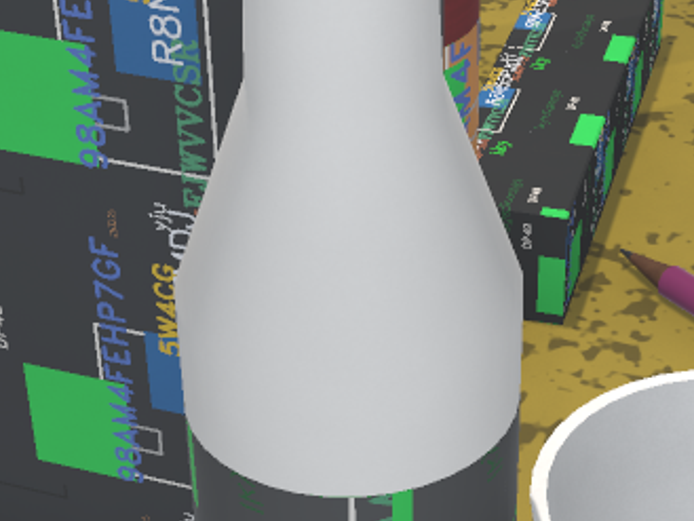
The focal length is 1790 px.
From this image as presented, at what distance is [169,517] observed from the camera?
0.413m

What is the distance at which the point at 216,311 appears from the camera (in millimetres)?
291

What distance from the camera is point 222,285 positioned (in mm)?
290

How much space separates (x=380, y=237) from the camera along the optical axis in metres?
0.279

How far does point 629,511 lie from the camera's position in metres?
0.366
